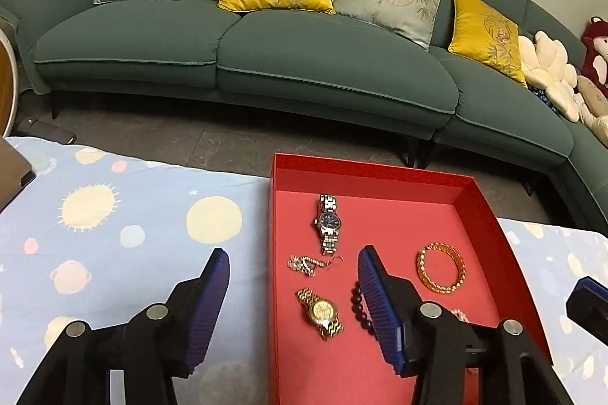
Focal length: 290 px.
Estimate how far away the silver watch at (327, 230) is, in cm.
27.1
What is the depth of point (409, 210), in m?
0.315
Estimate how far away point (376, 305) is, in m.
0.093
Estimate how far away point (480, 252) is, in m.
0.276
